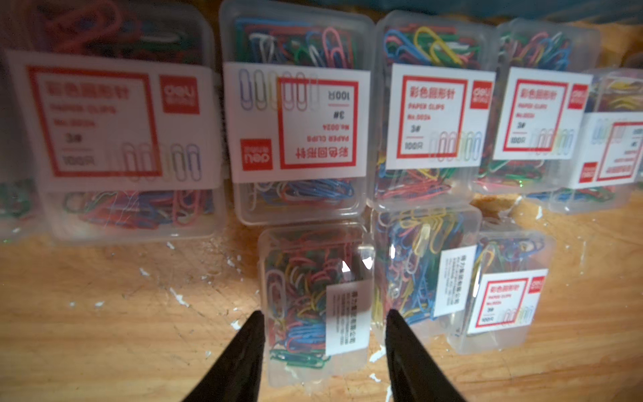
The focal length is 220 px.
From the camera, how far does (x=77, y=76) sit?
61 millimetres

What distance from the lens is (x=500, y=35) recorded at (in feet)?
0.297

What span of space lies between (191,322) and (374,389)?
126 mm

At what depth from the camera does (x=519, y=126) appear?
0.099 meters

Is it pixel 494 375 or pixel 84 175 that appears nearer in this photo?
pixel 84 175

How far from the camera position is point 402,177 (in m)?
0.093

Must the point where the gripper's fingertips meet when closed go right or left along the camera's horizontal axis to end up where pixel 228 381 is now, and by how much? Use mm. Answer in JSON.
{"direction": "left", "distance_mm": 27}

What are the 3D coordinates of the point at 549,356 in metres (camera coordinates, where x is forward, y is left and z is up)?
(0.194, -0.194, -0.132)

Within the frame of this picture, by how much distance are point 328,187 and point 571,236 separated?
0.195m

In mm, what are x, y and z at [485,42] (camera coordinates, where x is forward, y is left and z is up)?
(90, -64, 57)

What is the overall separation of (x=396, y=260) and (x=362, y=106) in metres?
0.064

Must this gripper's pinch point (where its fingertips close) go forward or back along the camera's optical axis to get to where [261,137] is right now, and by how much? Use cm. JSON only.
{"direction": "back", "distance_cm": 2.0}

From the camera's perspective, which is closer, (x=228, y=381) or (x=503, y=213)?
(x=228, y=381)

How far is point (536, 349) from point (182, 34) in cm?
29.9

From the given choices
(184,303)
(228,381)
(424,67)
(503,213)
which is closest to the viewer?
(228,381)

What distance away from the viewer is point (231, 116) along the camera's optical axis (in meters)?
0.072

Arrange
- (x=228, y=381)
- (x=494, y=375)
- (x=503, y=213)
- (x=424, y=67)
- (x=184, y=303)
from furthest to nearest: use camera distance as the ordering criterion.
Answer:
(x=494, y=375), (x=503, y=213), (x=184, y=303), (x=424, y=67), (x=228, y=381)

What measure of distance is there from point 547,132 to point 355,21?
0.099m

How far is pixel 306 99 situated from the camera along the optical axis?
76mm

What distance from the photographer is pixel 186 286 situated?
10.8 centimetres

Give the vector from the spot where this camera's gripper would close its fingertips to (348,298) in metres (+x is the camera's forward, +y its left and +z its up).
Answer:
(0.001, -0.010, 0.009)

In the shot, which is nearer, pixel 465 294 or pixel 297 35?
pixel 297 35

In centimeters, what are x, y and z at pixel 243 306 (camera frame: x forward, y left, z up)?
(11.7, 4.2, -5.4)

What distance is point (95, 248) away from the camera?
0.312ft

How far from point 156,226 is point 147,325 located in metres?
0.063

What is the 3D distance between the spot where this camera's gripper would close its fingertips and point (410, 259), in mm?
46

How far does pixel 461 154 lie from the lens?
9.5 centimetres
